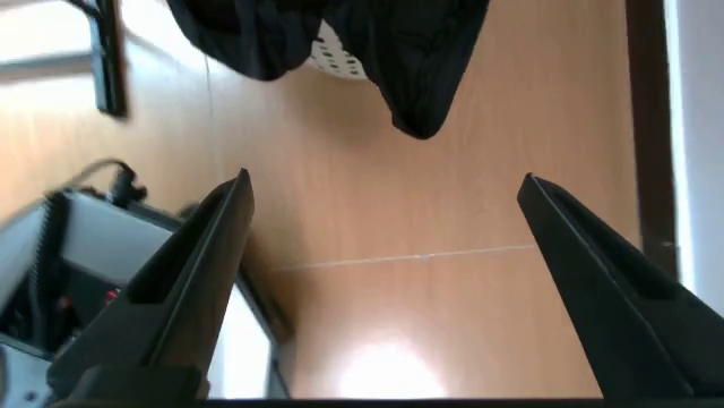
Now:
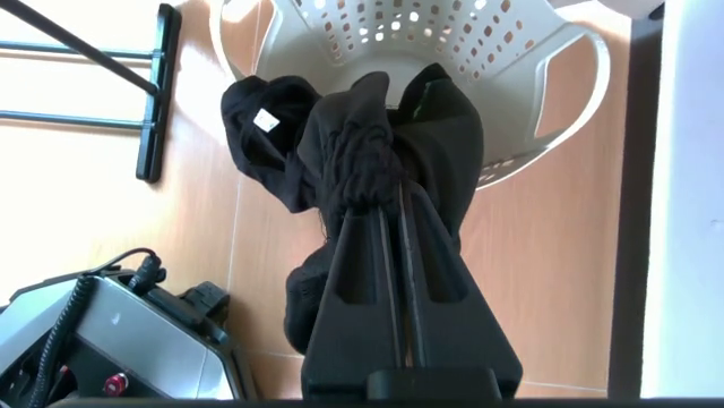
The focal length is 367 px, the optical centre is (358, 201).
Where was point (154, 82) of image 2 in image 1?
[92, 2]
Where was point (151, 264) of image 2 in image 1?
[125, 179]
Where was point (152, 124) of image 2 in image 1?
[101, 49]
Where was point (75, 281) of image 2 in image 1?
[42, 207]
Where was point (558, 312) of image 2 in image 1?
[575, 164]
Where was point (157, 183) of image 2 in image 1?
[123, 116]
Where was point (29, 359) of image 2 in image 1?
[21, 300]
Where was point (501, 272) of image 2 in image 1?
[508, 134]
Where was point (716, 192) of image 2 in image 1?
out of view
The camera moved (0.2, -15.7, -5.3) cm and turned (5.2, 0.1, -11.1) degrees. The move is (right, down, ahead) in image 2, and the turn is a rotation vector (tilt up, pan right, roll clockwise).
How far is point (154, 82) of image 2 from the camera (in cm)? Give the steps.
Same point in image 1: (92, 2)
Lens distortion: small
Without the rotation = (92, 2) rotated by (-5.2, -0.1, 11.1) degrees = (142, -2)
Disparity in y = -2 - 82 = -84 px
Pixels from centre = -2 - 201 = -203 px
Depth = (focal length × move down - pixels from centre × move ahead) / disparity = (367 × (-15.7) - (-203) × (-5.3)) / (-84) = (-5761.9 - 1075.9) / (-84) = -6837.8 / (-84) = 81.4 cm
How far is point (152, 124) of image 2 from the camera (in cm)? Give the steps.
Same point in image 1: (101, 49)
Lens distortion: small
Without the rotation = (101, 49) rotated by (-5.2, -0.1, 11.1) degrees = (140, 42)
Disparity in y = 42 - 124 = -82 px
Pixels from centre = 42 - 201 = -159 px
Depth = (focal length × move down - pixels from centre × move ahead) / disparity = (367 × (-15.7) - (-159) × (-5.3)) / (-82) = (-5761.9 - 842.7) / (-82) = -6604.6 / (-82) = 80.5 cm
